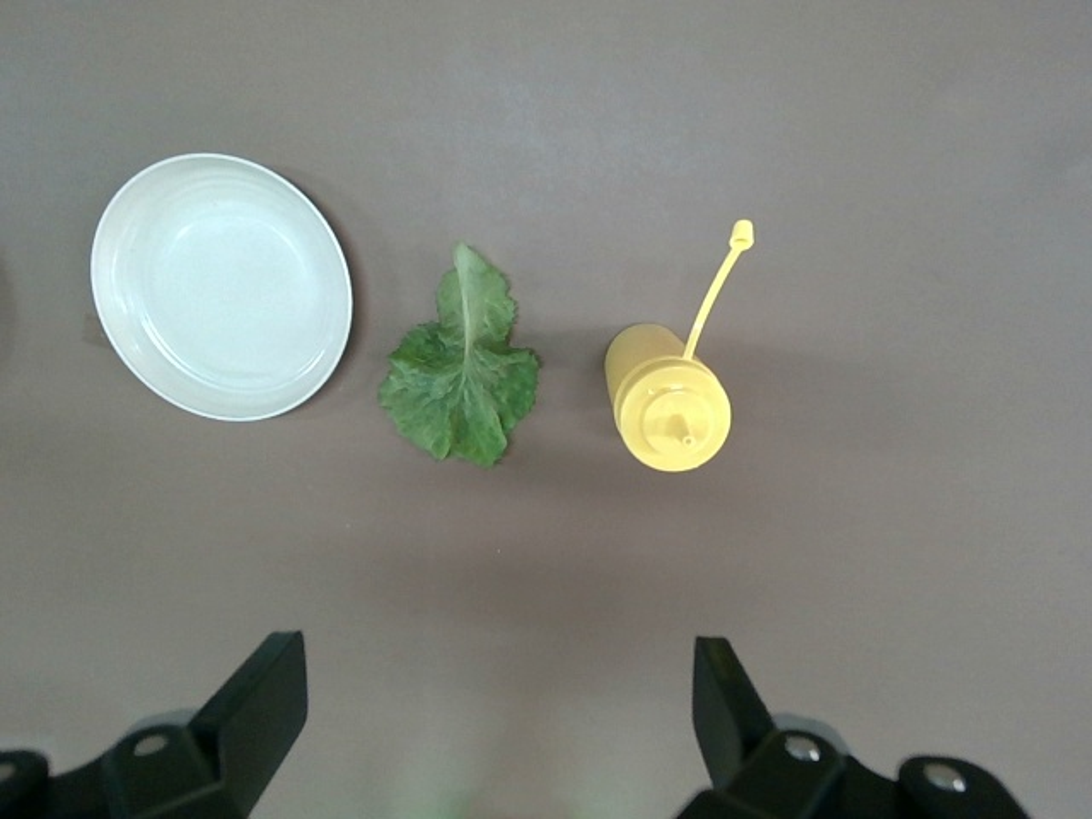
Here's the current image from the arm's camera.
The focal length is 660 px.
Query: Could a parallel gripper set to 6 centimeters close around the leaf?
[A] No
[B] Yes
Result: [A]
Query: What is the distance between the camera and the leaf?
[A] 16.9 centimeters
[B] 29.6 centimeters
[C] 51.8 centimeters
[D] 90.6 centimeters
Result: [C]
